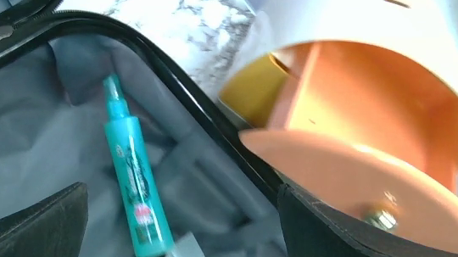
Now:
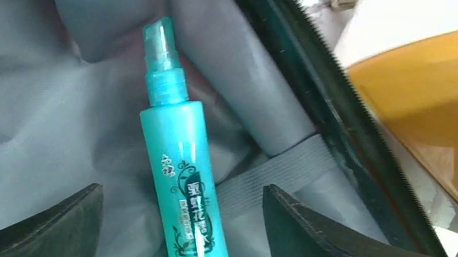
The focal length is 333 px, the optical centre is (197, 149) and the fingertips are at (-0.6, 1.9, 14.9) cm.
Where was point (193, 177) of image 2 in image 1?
[135, 156]
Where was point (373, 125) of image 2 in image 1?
[227, 117]
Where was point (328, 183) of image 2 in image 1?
[211, 153]
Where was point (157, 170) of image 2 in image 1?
[114, 155]
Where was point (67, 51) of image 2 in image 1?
[62, 100]
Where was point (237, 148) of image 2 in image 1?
[164, 145]
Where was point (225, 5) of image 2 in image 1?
[140, 64]
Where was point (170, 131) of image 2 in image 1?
[120, 132]
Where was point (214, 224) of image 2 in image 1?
[149, 183]
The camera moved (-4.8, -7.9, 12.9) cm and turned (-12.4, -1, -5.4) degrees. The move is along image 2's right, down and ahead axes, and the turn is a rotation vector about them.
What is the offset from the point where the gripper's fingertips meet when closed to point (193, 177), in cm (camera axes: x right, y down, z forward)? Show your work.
Same point in image 1: (135, 156)
Lens distortion: small
With the camera's turn undone = (135, 156) rotated by (12.4, 1, 5.4) degrees = (143, 78)
Disparity in y = 78 - 177 = -99 px
Pixels from centre = 78 - 149 = -71 px
Depth = (focal length × move down - pixels from centre × move ahead) / disparity = (333 × (-7.9) - (-71) × 12.9) / (-99) = (-2630.7 - (-915.9)) / (-99) = -1714.8 / (-99) = 17.3 cm
Right of the camera = (x - centre x) × depth / focal length = (193 - 197) × 17.3 / 333 = -0.2 cm
Down from the camera = (y - centre y) × depth / focal length = (177 - 149) × 17.3 / 333 = 1.5 cm
From the fingertips = (right, down, depth) - fingertips = (-0.2, 1.5, 17.3) - (-0.6, 1.9, 14.9) = (0.4, -0.4, 2.4) cm
Between the fingers? no
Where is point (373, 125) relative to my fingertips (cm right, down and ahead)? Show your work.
Same point in image 1: (227, 117)
Lens distortion: small
With the camera's turn undone = (227, 117) rotated by (12.4, 1, 5.4) degrees = (241, 45)
Disparity in x = 241 - 373 = -132 px
Pixels from centre = 241 - 197 = 44 px
Depth = (focal length × move right - pixels from centre × move ahead) / disparity = (333 × (-4.8) - 44 × 12.9) / (-132) = (-1598.4 - 567.6) / (-132) = -2166 / (-132) = 16.4 cm
Right of the camera = (x - centre x) × depth / focal length = (373 - 197) × 16.4 / 333 = 8.7 cm
Down from the camera = (y - centre y) × depth / focal length = (125 - 149) × 16.4 / 333 = -1.2 cm
From the fingertips = (right, down, depth) - fingertips = (8.7, -1.2, 16.4) - (-0.6, 1.9, 14.9) = (9.3, -3.1, 1.5) cm
Between the fingers? no
